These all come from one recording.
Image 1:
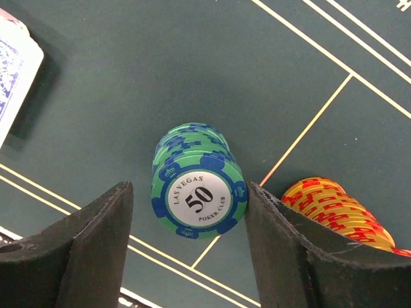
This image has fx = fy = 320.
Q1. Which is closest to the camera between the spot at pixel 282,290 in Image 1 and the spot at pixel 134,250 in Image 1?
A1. spot at pixel 282,290 in Image 1

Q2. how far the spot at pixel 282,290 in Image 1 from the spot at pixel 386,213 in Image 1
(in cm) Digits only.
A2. 13.8

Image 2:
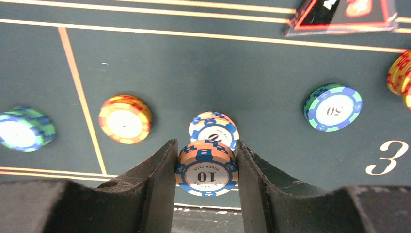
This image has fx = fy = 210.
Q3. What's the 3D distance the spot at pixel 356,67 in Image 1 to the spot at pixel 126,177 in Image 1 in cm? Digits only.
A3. 13.7

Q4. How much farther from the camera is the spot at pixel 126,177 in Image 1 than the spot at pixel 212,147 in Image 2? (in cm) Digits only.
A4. 5.7

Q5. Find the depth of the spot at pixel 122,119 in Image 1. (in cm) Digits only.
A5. 17.3

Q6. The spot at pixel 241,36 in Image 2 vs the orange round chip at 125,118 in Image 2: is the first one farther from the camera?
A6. no

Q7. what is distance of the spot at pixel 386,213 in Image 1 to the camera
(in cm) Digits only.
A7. 19.6

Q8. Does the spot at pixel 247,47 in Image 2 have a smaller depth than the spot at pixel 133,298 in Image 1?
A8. yes

